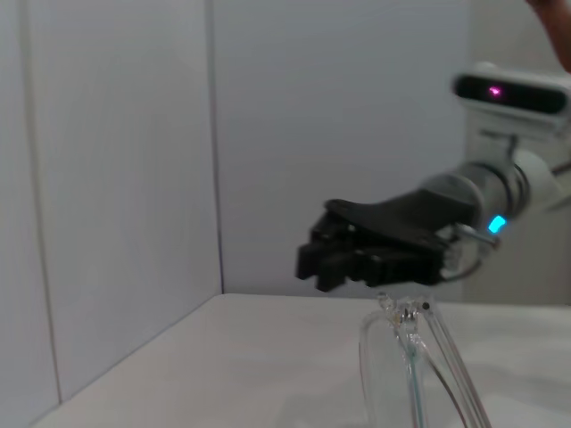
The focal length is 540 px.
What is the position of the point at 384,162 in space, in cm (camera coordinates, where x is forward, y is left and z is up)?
(80.0, -15.4, 8.0)

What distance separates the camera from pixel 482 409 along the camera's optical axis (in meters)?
0.490

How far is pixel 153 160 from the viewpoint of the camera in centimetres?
69.9

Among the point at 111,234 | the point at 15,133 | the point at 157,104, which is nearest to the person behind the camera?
the point at 15,133

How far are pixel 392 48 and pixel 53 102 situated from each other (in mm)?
469

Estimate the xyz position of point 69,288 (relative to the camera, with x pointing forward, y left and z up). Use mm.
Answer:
(549, 211, -72)

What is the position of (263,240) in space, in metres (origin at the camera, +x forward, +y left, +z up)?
(0.865, 0.025, -0.037)

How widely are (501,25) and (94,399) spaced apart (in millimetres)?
1444

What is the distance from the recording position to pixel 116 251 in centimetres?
62.3

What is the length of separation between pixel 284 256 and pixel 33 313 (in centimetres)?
42.6

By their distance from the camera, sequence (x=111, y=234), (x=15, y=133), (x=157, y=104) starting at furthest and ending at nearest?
(x=157, y=104) > (x=111, y=234) > (x=15, y=133)

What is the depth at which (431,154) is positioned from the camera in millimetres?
784

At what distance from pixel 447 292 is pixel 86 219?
1.697 ft

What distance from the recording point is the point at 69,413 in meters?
0.521

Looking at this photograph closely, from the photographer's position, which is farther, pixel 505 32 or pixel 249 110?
pixel 505 32

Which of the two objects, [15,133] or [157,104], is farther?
[157,104]

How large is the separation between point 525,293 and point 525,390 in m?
1.267

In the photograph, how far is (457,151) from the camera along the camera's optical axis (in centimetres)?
77.8

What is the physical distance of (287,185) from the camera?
841mm

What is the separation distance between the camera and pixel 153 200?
0.697 meters

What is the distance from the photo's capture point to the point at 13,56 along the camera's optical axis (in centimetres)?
48.0

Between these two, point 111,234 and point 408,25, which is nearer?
point 111,234

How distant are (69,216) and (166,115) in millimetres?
231
